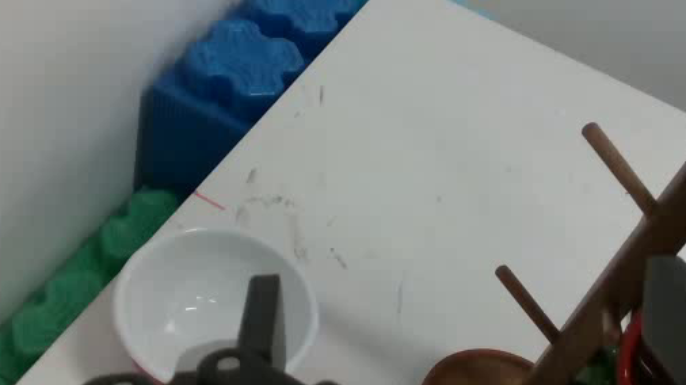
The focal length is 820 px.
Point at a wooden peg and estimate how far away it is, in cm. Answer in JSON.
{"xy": [595, 138], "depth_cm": 44.0}
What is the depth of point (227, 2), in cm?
100.2
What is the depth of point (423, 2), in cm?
103.4
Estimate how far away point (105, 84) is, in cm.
83.6
